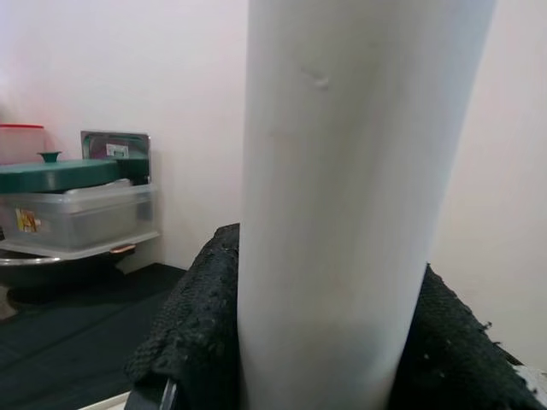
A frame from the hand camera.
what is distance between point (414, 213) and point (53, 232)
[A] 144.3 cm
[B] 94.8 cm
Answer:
[B]
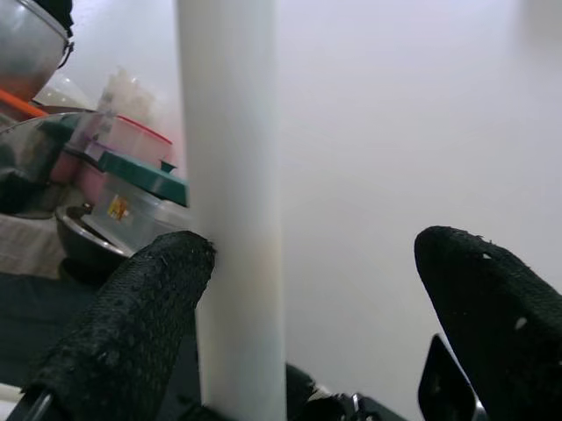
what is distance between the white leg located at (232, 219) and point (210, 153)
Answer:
2.1 cm.
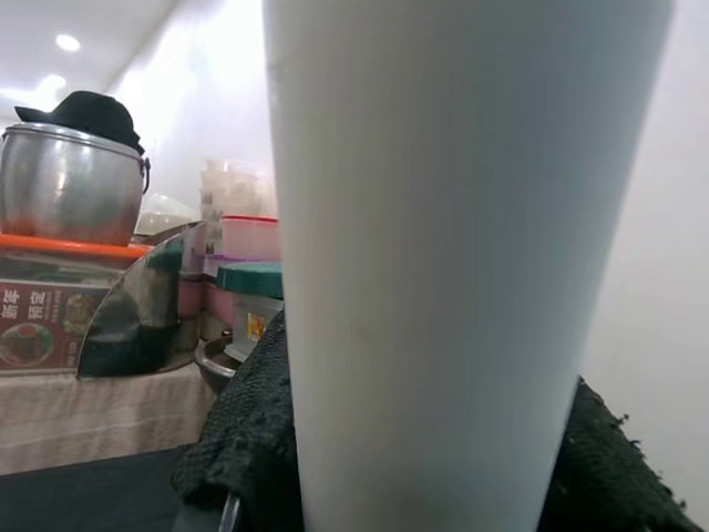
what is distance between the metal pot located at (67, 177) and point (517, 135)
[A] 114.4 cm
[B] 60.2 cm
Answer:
[A]
